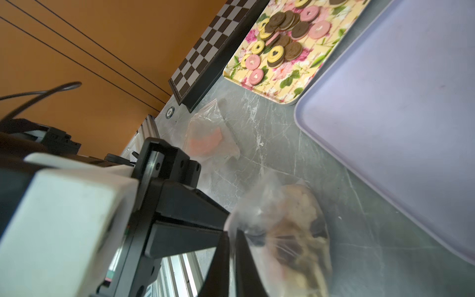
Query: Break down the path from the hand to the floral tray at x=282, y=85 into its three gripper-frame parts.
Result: 8.4 cm to the right, 4.6 cm up, 23.6 cm forward
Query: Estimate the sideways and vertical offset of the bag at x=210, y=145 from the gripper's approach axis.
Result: 4.8 cm to the left, 6.7 cm down
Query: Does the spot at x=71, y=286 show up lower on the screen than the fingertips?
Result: yes
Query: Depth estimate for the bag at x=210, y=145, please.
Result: 34.3 cm
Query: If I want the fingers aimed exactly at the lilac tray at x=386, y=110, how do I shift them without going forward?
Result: 17.1 cm to the right, 3.7 cm up
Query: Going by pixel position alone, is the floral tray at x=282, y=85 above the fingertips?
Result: yes
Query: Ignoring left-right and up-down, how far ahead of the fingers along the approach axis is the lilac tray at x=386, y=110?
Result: 12.0 cm
